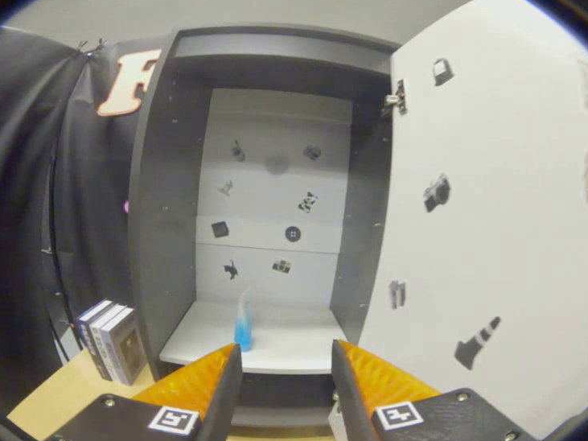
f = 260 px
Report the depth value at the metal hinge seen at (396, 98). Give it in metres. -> Around 0.338 metres
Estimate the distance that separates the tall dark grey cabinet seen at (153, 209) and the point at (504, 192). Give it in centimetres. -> Around 41.2 centimetres
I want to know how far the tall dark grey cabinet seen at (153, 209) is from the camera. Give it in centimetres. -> Around 34.4 centimetres
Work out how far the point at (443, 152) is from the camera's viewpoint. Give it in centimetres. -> Around 24.0 centimetres
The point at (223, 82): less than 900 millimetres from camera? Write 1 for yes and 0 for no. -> 1
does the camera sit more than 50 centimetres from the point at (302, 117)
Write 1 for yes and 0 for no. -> 1
